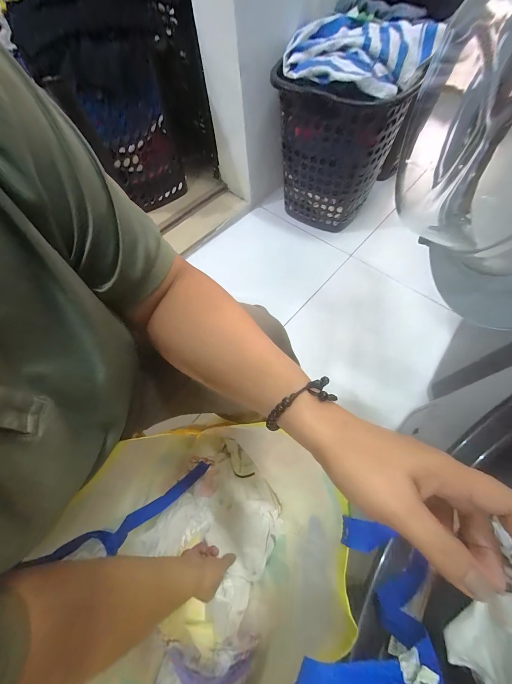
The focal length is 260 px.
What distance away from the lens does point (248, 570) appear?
1.749 feet

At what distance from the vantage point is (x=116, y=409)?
10.37 inches

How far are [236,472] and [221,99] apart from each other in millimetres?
1146

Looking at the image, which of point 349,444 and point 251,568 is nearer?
point 349,444

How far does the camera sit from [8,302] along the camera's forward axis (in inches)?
6.77

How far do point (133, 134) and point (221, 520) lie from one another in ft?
3.65

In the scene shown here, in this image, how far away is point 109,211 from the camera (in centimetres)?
21.0

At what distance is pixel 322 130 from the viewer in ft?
2.48

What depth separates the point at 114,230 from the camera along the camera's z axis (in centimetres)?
21.5

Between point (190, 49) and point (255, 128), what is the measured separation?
277 mm

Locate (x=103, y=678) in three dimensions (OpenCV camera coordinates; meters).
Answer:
(-0.271, 0.595, 0.467)

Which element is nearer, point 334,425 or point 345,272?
point 334,425

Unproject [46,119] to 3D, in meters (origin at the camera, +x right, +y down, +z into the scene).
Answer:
(-0.133, -0.141, 0.168)

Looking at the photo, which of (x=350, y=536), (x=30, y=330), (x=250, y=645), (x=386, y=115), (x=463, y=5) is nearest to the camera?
(x=30, y=330)

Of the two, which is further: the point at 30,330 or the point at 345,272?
the point at 345,272

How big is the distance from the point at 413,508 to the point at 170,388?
11.63 inches

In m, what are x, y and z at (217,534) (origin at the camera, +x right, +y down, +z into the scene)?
(-0.083, 0.416, 0.571)

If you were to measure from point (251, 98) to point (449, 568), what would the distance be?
1.16 meters

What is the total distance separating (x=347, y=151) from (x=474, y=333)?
2.052ft

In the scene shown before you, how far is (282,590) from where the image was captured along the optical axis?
20.51 inches

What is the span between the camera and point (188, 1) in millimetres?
718

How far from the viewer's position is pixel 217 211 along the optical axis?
1.13m

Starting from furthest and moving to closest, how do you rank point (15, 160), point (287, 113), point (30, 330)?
point (287, 113) → point (30, 330) → point (15, 160)
